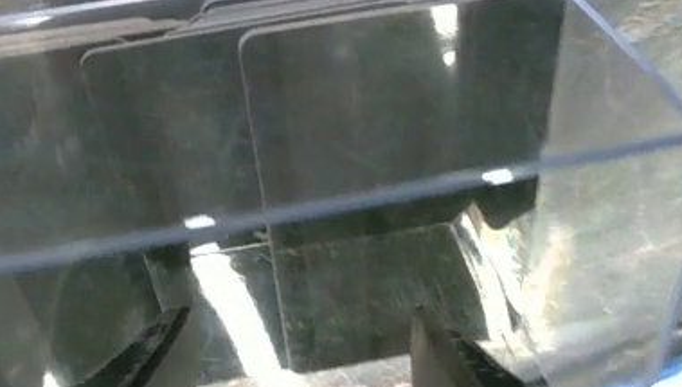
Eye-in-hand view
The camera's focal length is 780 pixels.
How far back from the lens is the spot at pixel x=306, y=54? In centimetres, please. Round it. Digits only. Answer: 13
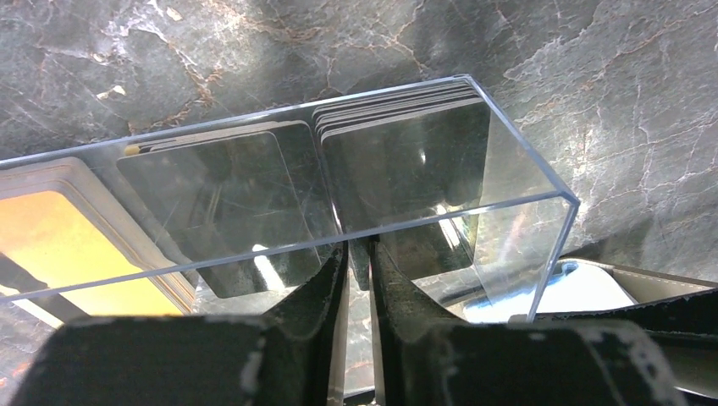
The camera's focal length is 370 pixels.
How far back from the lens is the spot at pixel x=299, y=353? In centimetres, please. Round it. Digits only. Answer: 4
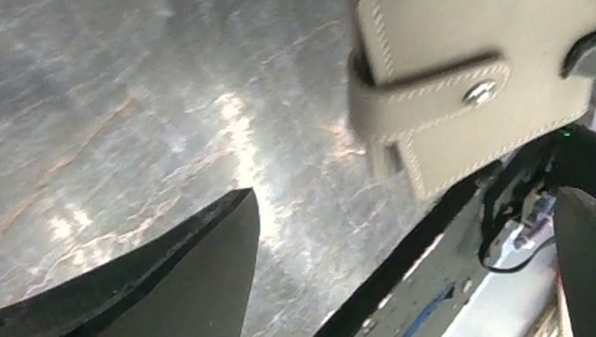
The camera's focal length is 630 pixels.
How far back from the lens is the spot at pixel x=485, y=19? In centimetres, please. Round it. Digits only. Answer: 15
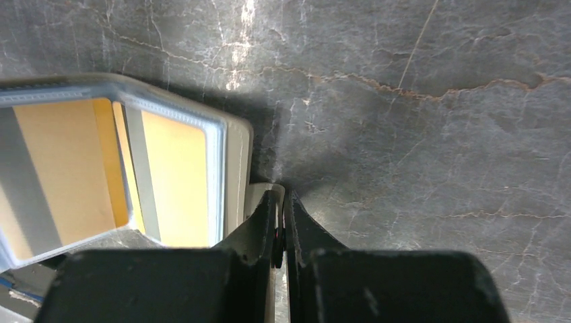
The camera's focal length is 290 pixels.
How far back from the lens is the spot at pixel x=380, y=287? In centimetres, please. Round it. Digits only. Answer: 3
